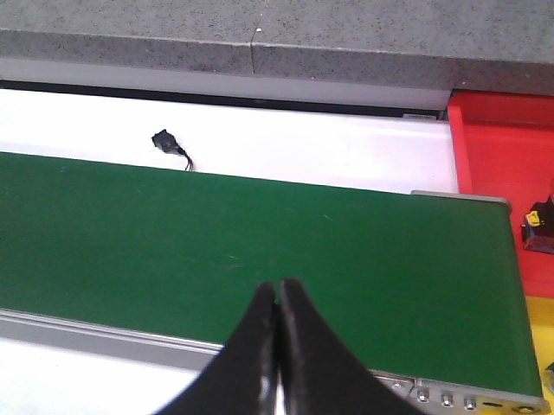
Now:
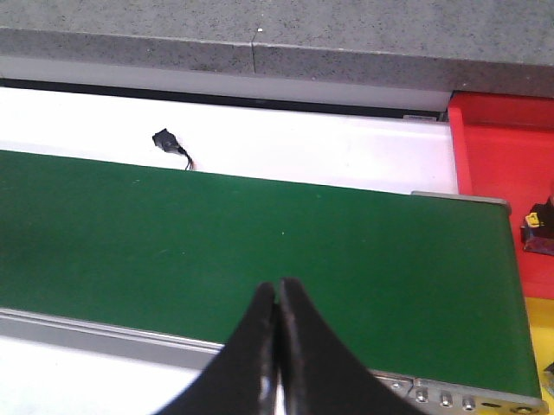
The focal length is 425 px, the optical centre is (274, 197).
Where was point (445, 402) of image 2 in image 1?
[446, 402]
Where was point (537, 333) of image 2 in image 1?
[538, 332]
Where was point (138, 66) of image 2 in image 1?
[136, 66]
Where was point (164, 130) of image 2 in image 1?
[164, 130]
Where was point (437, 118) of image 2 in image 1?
[437, 117]
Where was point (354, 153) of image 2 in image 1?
[354, 152]
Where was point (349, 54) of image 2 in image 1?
[348, 54]
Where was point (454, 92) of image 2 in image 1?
[453, 90]
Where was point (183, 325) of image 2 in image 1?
[183, 326]
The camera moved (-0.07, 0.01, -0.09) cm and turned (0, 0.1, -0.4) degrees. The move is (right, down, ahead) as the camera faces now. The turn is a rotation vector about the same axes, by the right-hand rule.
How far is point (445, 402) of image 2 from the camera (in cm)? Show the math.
In image 1: (446, 402)
Lens distortion: small
Corrected for the turn = (446, 402) rotated by (0, -0.1, 0.4) degrees = (444, 403)
Shift in x = 444 − 445 = -1 px, too small to triangulate
Depth by eye ≈ 26.7 cm
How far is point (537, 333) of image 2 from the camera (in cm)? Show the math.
In image 1: (538, 332)
Lens distortion: small
Corrected for the turn = (538, 332) rotated by (0, -0.1, 0.4) degrees = (536, 334)
Shift in x = 536 − 537 = -1 px, too small to triangulate
Depth by eye ≈ 35.0 cm
